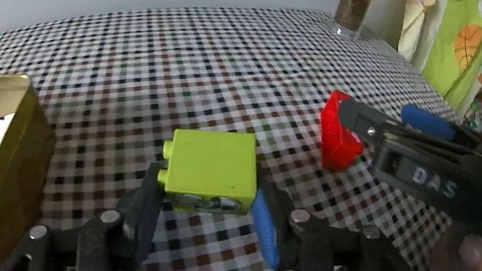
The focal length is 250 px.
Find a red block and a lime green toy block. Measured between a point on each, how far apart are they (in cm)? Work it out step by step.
Red block: at (340, 145), depth ≈ 15.0 cm
Lime green toy block: at (210, 174), depth ≈ 10.2 cm
Offset in the image plane ≈ 9.1 cm
Depth offset = 15.0 - 10.2 = 4.8 cm
Total distance = √(offset in the image plane² + depth offset²) = √(9.1² + 4.8²) = 10.3 cm
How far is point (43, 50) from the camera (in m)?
0.239
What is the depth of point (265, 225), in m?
0.078
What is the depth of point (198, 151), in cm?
10.8
